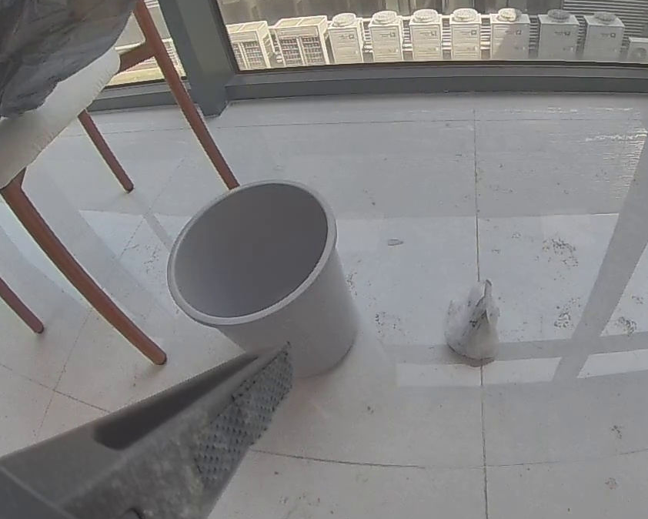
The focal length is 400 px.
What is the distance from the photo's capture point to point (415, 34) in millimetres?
946

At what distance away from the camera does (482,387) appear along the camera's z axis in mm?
563

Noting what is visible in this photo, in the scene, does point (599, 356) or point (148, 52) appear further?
point (148, 52)

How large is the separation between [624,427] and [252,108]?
46.63 inches

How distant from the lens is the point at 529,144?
794 millimetres

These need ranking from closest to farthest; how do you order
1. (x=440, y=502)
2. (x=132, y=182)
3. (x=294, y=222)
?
(x=440, y=502) < (x=294, y=222) < (x=132, y=182)

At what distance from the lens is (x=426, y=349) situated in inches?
24.69

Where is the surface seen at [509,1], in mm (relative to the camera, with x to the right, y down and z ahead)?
(430, -646, 784)

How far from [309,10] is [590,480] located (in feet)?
3.90

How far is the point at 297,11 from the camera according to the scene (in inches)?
39.07

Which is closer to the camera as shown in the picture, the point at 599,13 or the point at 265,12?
the point at 599,13

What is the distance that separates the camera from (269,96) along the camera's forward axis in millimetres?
1177

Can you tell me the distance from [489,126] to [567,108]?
0.23 m

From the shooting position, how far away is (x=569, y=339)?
1.803 feet

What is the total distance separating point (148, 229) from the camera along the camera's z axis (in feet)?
3.21

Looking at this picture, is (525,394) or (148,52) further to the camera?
(148,52)

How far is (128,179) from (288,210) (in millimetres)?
676

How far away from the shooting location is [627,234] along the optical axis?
0.59 meters

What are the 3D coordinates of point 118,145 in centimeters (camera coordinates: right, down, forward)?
(-66.7, -31.8, 125.4)

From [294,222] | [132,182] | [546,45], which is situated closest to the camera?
[294,222]

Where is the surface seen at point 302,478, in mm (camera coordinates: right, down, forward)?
(-48, 309, 574)

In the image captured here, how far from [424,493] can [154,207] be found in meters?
0.85

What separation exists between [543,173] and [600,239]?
201mm
